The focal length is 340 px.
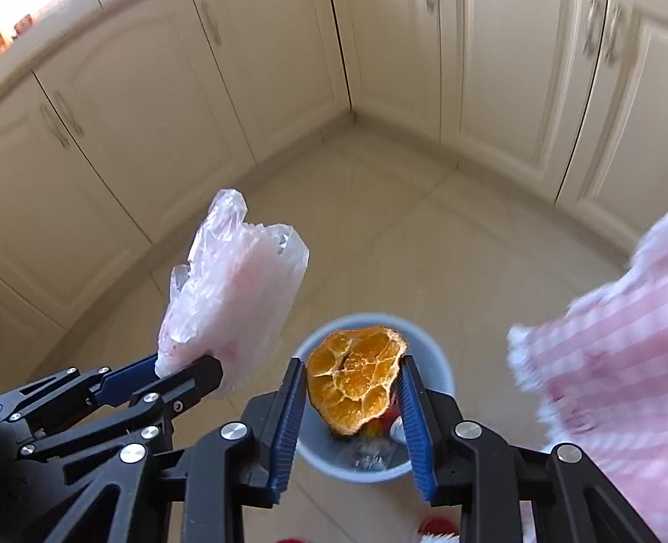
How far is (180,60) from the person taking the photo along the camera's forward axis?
70.8 cm

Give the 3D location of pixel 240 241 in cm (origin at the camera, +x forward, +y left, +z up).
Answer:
(15.5, 4.4, 1.4)

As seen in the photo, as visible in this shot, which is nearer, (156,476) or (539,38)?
(156,476)

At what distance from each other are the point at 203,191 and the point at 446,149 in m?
0.790

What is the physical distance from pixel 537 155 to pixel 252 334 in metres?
0.876

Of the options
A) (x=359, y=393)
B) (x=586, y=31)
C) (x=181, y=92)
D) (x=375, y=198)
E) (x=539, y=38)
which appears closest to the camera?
(x=359, y=393)

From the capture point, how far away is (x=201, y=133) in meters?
0.890

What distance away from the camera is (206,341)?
0.519ft

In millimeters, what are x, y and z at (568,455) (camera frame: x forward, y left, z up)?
(58, -55, -43)

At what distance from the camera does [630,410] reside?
0.141 m

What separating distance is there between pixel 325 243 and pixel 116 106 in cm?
69.8

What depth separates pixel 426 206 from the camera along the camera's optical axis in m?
0.975

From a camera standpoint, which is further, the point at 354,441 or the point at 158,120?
the point at 158,120

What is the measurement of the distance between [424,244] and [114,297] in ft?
3.251

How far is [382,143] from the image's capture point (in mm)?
1190

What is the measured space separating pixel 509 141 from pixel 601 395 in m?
0.812

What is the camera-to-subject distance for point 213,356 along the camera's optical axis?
164 mm

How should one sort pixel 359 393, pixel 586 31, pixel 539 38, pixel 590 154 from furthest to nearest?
pixel 590 154
pixel 539 38
pixel 586 31
pixel 359 393

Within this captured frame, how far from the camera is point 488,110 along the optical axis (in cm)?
77.4

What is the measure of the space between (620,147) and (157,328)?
129.4 centimetres

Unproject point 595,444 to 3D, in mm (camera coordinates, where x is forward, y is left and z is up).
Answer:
(176, -195, -129)

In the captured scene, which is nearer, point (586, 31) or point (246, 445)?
point (246, 445)

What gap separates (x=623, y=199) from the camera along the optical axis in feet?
1.930
